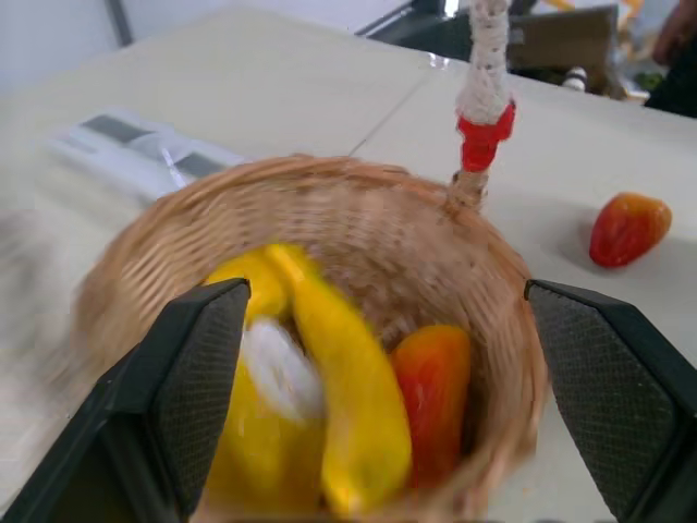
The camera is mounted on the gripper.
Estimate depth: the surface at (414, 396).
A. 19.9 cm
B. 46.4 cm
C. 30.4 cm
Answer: A.
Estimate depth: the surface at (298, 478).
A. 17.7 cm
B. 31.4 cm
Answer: A.
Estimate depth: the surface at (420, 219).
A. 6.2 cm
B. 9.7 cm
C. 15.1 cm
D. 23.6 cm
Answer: D.
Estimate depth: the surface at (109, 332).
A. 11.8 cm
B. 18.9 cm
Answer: B.
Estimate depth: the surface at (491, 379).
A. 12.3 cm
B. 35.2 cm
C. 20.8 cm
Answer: C.
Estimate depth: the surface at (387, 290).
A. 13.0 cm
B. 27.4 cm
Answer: B.
